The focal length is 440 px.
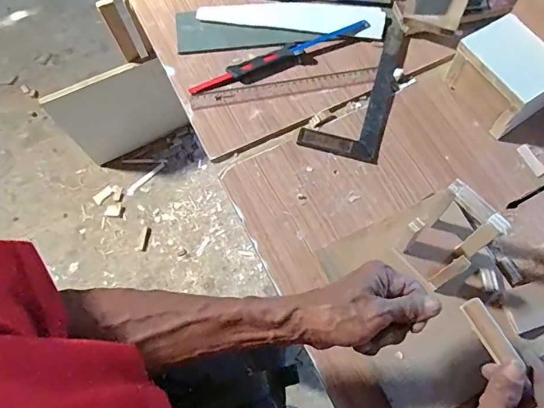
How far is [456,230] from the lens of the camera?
551 millimetres

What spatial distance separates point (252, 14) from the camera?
2.410ft

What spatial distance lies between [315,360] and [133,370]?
26.9cm

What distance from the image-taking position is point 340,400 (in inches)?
20.51

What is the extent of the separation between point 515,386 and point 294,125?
451 millimetres

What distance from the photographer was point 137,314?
37.0cm

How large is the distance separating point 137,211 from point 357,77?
97.4 centimetres

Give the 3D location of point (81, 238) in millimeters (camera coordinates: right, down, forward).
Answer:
(-586, 104, 1422)

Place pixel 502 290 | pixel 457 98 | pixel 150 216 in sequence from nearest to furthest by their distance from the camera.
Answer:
pixel 502 290
pixel 457 98
pixel 150 216

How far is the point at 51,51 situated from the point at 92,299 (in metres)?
1.682

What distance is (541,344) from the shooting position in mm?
507

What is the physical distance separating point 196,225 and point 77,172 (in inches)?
17.84

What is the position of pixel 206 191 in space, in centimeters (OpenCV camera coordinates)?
(-20.9, -4.1, 143.8)

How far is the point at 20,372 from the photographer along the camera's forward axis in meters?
0.246

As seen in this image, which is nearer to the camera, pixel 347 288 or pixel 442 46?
pixel 347 288

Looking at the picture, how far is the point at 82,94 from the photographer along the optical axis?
1563mm

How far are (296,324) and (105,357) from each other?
0.144 m

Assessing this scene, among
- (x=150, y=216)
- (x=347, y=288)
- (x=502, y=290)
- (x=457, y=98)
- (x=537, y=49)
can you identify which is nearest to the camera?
(x=347, y=288)

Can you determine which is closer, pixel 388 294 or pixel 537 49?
pixel 388 294

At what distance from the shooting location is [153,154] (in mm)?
1511

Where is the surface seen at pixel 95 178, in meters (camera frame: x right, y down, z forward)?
(-0.580, -0.085, 1.510)

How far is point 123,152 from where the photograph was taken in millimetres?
1531
